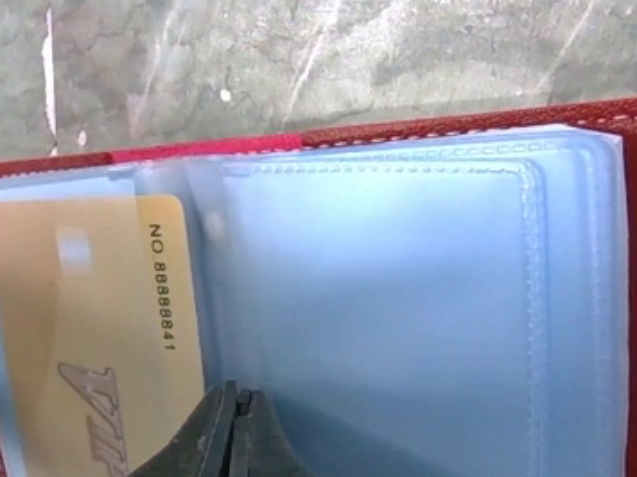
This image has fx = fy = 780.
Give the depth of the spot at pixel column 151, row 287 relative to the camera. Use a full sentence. The camera's distance to the spot at pixel column 151, row 287 comes out to 14.7 cm.
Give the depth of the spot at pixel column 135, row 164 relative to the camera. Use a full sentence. The camera's distance to the spot at pixel column 135, row 164 comes out to 14.9 cm.
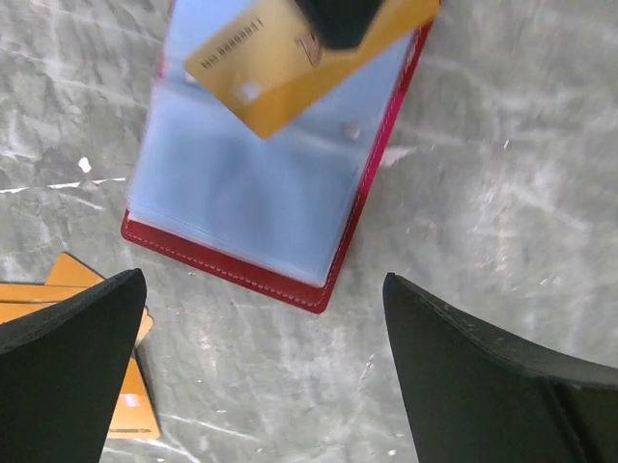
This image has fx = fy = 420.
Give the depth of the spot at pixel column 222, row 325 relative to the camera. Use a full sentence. The camera's distance to the spot at pixel column 222, row 325 comes out to 20.6 cm.
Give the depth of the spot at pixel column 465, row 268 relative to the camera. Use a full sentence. The camera's distance to the spot at pixel column 465, row 268 comes out to 19.2 cm.
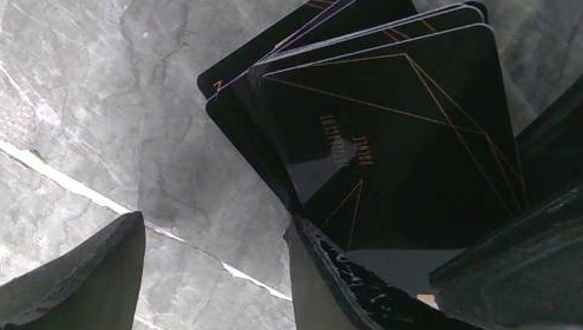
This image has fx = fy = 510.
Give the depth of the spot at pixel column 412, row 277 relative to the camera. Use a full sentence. The camera's distance to the spot at pixel column 412, row 277 comes out to 14.4 cm.
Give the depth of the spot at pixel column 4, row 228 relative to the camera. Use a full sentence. The camera's distance to the spot at pixel column 4, row 228 comes out to 15.4 cm.
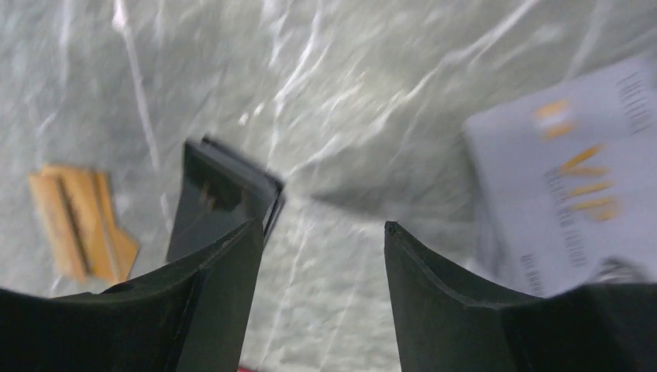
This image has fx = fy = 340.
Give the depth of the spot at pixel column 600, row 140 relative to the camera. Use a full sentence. The camera's distance to the spot at pixel column 600, row 140 comes out to 11.1 cm.
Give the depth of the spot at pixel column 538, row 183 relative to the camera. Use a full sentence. The camera's distance to the spot at pixel column 538, row 183 comes out to 12.2 cm.
